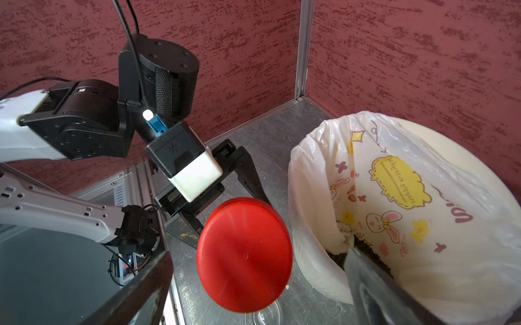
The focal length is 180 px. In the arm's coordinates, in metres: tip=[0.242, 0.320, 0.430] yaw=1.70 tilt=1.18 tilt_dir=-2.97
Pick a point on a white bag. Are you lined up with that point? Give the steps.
White bag: at (395, 197)
Going straight down, the gripper lands at: (262, 275)
Offset right in the picture: about 0.229 m
Offset up in the picture: about 0.148 m
Picture right, in the arm's axes = (cos(yaw), sin(yaw)) = (cos(1.70), sin(1.70)) = (-0.129, 0.992)
Picture up, in the arm's axes = (-sin(yaw), cos(yaw)) = (-0.992, -0.129)
Move = offset right * picture right + offset up * picture up = 0.229 * (-0.129, 0.992) + 0.148 * (-0.992, -0.129) = (-0.176, 0.208) m
New position = tip + move = (0.242, 0.320) + (-0.176, 0.208) = (0.066, 0.528) m
Distance to move = sqrt((-0.176)^2 + 0.208^2) = 0.272 m
Lined up (within 0.02 m)? 0.272 >= 0.02, so no
